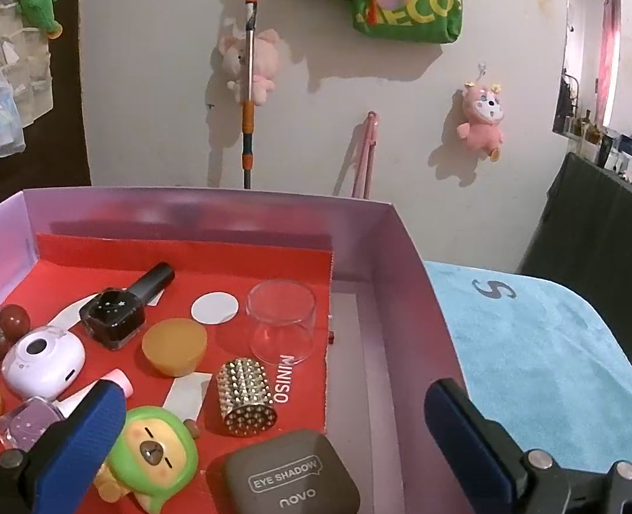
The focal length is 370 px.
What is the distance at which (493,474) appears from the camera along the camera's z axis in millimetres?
66

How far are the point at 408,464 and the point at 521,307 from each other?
195 millimetres

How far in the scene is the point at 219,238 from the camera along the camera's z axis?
0.844ft

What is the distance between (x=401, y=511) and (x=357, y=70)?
3.756ft

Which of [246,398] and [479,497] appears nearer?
[479,497]

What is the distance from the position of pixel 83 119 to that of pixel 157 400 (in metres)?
1.38

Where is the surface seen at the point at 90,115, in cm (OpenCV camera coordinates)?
(-83.5, -55.7, 111.1)

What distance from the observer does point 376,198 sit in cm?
124.8

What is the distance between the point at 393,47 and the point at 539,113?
0.57 metres

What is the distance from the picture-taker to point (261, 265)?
0.26 meters

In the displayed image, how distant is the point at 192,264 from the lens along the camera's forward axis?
25.6cm

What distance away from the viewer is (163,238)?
0.842 ft

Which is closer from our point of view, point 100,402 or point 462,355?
point 100,402

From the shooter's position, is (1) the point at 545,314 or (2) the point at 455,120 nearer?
(1) the point at 545,314

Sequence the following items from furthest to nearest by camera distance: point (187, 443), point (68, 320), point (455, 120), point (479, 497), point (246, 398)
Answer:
point (455, 120)
point (68, 320)
point (246, 398)
point (187, 443)
point (479, 497)

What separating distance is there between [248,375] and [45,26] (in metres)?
1.19

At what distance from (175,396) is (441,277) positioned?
0.758 ft

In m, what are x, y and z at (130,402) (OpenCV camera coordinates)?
(-0.096, 0.076, 0.161)

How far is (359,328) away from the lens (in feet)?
0.77

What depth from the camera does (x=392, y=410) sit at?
0.18 meters

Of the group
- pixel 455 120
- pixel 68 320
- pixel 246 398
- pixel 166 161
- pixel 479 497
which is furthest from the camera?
pixel 166 161

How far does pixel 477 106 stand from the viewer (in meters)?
0.98

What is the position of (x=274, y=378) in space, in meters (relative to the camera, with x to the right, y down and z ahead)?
(-0.022, 0.065, 0.187)
